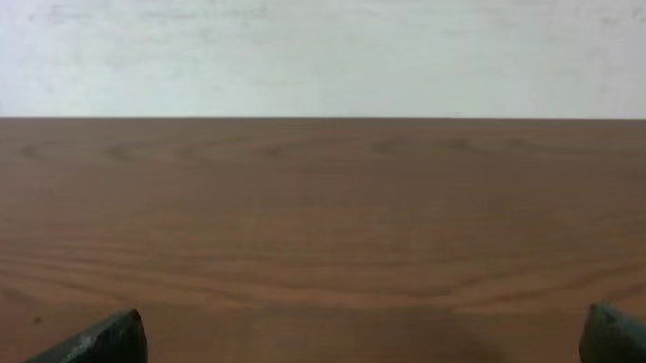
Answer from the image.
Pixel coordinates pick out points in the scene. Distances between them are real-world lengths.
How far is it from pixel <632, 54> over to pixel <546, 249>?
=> Roughly 32 centimeters.
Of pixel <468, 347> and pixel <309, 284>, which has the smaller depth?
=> Pixel <468, 347>.
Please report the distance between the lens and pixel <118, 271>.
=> Roughly 37 centimeters.
